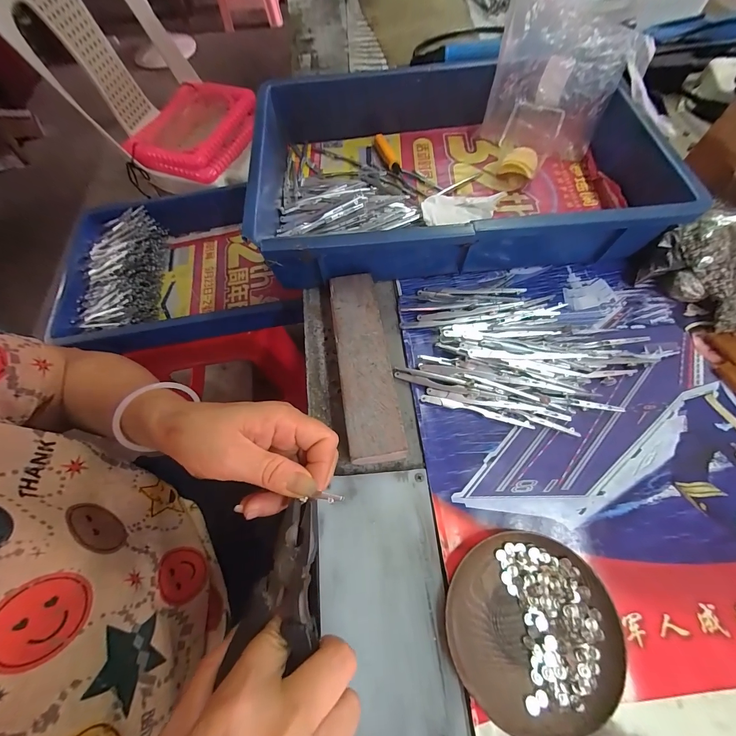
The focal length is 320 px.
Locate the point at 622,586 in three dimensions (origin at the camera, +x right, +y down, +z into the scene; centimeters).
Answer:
(19.1, 16.4, 23.9)

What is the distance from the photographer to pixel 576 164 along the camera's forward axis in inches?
16.52

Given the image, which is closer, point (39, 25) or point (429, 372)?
point (429, 372)

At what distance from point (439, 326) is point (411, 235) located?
0.310ft

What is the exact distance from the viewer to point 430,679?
21.7cm

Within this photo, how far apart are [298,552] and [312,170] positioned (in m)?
0.458

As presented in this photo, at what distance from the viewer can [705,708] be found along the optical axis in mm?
212

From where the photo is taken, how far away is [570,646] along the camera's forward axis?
0.715 ft

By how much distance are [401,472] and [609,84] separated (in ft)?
1.628

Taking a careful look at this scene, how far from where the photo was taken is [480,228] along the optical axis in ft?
0.945

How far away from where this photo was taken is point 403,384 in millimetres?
316

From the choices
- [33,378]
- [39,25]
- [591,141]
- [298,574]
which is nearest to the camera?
[298,574]

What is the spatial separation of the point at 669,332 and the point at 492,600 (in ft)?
1.020

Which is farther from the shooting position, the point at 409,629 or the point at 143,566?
the point at 143,566

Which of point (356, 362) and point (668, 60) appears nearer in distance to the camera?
point (356, 362)

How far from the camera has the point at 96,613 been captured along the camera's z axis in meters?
0.219

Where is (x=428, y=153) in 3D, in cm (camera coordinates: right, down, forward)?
(8.4, -30.0, 44.5)

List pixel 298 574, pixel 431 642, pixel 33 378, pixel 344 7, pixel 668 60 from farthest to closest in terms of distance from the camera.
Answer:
pixel 344 7, pixel 668 60, pixel 33 378, pixel 431 642, pixel 298 574

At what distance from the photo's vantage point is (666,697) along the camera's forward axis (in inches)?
8.43

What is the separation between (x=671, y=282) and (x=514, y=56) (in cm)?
32.4

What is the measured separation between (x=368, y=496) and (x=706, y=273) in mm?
391

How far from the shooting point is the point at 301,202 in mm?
381

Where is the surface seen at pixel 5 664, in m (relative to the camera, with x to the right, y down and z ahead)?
(-0.204, 0.167, 0.179)
